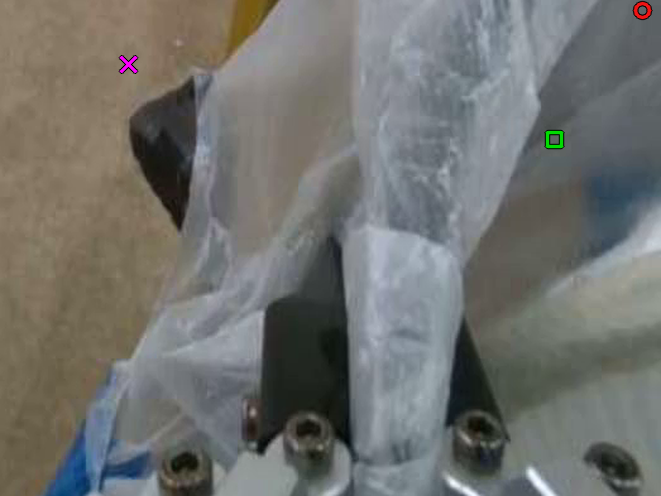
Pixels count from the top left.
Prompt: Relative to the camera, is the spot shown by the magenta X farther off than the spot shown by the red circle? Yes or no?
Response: Yes.

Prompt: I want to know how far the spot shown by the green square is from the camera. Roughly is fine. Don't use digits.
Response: Sixteen centimetres.

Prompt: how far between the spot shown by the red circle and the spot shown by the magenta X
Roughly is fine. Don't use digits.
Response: Fifty-two centimetres.

